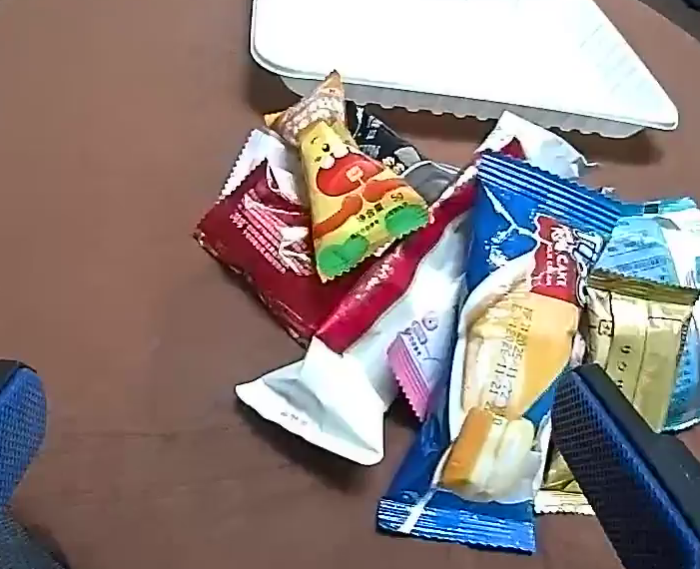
Is the gold pack located at <641, 345> more distant from the camera than 10 centimeters? Answer in JSON.
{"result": true}
the camera and the blue cake bar located at <514, 339> more than 40 centimeters apart? Answer in JSON.
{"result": false}
Camera distance of the brown tablecloth located at <75, 171>? [centimeters] Answer in JSON.
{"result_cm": 26.0}
Is the white pack located at <366, 361> nearer the camera than the spot at <11, 18>, or is it the reverse? Answer in JSON.
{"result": "white pack located at <366, 361>"}
Depth estimate for the light blue pack located at <678, 271>, please. [centimeters] Answer in JSON.
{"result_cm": 23.2}
Not the pixel distance, the real one: how far is the white pack located at <366, 361> from the yellow pack located at <350, 192>? [centimeters] Answer in JSON.
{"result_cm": 5.9}
Compared with the spot at <97, 479>, is the yellow pack located at <350, 192> farther from the camera? Answer in JSON.
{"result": true}
What is the depth value of the spot at <56, 532>? [centimeters] Answer in JSON.
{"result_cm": 16.9}
